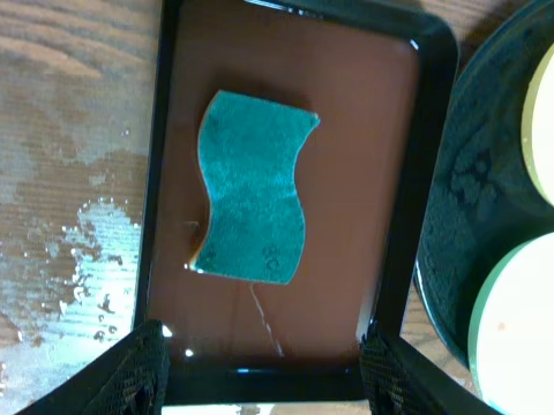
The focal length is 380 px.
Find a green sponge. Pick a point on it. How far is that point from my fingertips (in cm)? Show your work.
Where the fingertips would meet: at (261, 340), depth ~ 9.5 cm
Green sponge: at (255, 130), depth ~ 23.3 cm
Forward = object depth - fingertip depth = 23.3 - 9.5 = 13.8 cm
Right of the fingertips ~ -0.5 cm
Down from the fingertips ~ -8.2 cm
Straight-line distance = sqrt(forward**2 + right**2 + down**2) = sqrt(13.8**2 + (-0.5)**2 + (-8.2)**2) = 16.1 cm
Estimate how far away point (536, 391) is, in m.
0.34
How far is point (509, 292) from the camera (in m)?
0.31
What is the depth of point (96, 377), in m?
0.06
